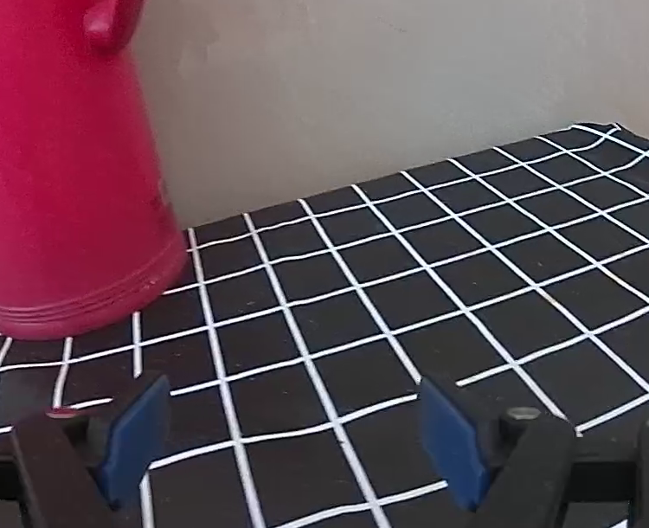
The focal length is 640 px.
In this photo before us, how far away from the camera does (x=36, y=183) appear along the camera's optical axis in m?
0.302

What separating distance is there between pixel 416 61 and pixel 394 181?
9.1 centimetres

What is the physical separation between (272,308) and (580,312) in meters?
0.151

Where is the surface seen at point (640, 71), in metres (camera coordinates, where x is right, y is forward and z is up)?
(0.282, 0.505, 0.167)

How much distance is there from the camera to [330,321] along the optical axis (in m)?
0.309

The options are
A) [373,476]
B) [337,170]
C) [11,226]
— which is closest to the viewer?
[373,476]

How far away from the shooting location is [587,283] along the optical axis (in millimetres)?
299

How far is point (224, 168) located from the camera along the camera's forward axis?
447 millimetres

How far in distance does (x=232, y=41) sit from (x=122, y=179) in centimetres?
14.3

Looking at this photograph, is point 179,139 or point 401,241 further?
point 179,139

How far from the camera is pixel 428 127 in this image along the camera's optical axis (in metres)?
0.474

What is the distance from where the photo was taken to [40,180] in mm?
302

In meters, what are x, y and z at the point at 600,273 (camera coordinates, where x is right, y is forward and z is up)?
(0.140, 0.305, -0.006)

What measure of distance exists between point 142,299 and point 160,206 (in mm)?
55

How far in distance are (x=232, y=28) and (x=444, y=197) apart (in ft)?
0.592

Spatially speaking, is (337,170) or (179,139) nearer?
(179,139)

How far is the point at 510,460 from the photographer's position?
0.262 feet

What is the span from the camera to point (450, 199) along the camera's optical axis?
16.09 inches

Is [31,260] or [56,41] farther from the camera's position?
[31,260]

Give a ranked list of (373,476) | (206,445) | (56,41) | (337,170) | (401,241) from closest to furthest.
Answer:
(373,476)
(206,445)
(56,41)
(401,241)
(337,170)

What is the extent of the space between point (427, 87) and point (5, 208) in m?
0.306

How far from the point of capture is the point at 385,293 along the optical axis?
322mm

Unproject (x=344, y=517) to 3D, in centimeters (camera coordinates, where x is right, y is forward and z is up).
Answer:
(0.7, 20.3, -8.4)
